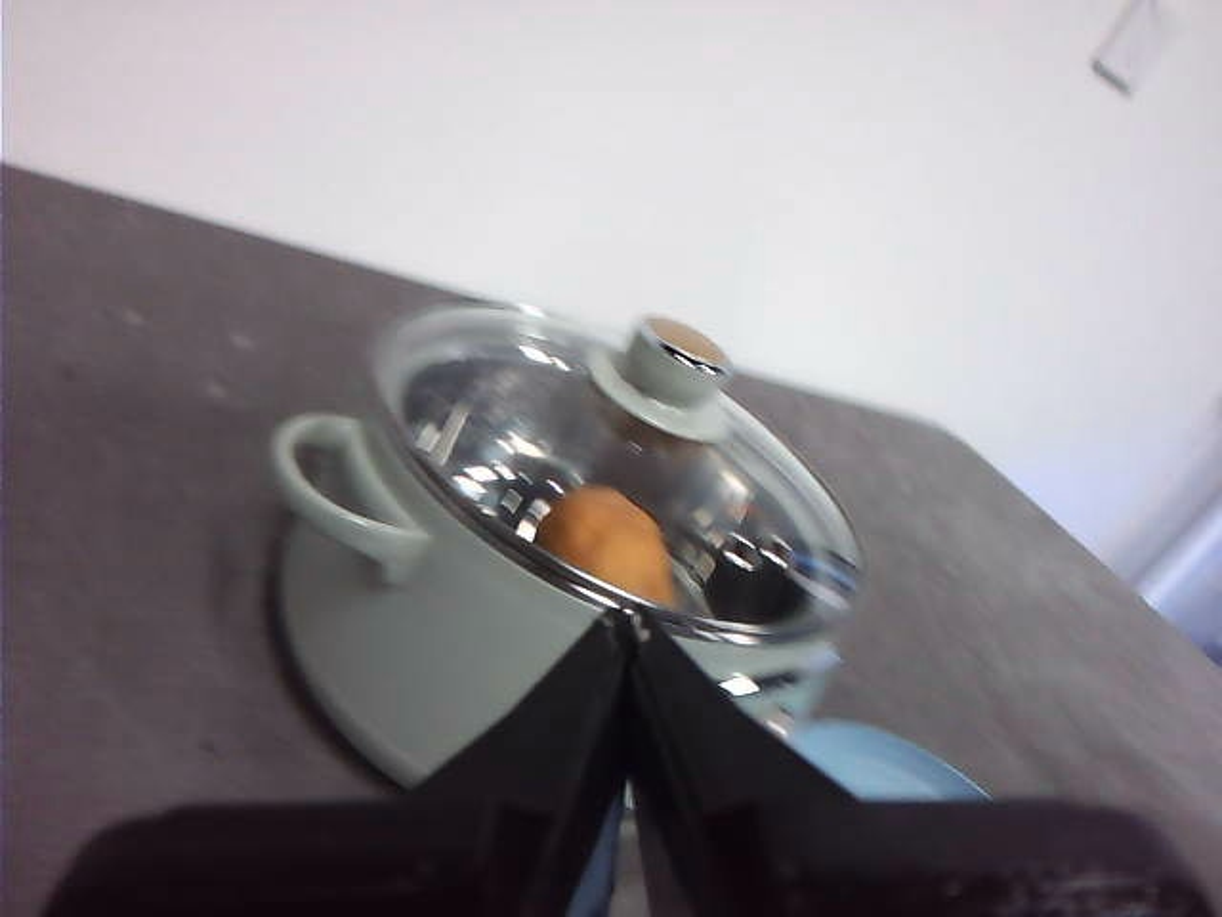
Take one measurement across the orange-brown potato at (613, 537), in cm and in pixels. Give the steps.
True size ≈ 6.1 cm
Edge pixels: (552, 507), (671, 567)
Size in pixels = √((671 - 552)² + (567 - 507)²) = 133 px
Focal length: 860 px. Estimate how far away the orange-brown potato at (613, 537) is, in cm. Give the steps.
Distance = focal length × true size / size in pixels = 860 × 6.1 / 133 = 39.4 cm
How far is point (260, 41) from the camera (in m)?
0.666
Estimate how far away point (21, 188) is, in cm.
62.9
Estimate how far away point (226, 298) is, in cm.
62.8
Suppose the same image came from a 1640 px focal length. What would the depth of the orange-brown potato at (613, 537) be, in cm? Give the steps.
Distance = focal length × true size / size in pixels = 1640 × 6.1 / 133 = 75.2 cm
